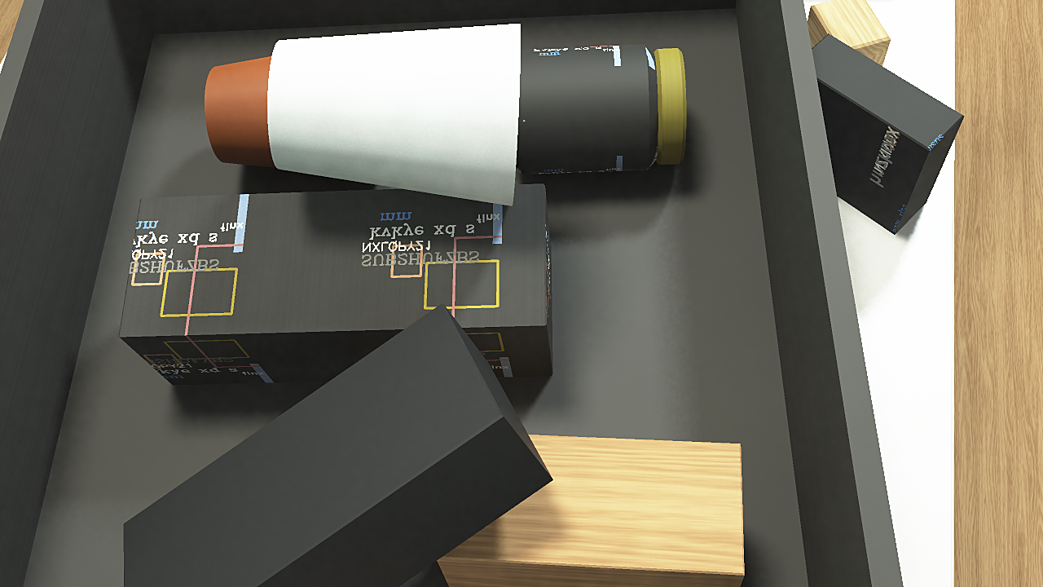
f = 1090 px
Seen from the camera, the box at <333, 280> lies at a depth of 52.1 cm.
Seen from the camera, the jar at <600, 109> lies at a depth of 57.7 cm.
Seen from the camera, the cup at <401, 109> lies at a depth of 47.2 cm.
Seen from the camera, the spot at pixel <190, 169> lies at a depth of 65.4 cm.
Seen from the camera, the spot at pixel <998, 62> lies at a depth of 177.5 cm.
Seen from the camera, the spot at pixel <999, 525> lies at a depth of 139.5 cm.
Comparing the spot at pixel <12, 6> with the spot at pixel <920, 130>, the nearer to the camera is the spot at pixel <920, 130>.
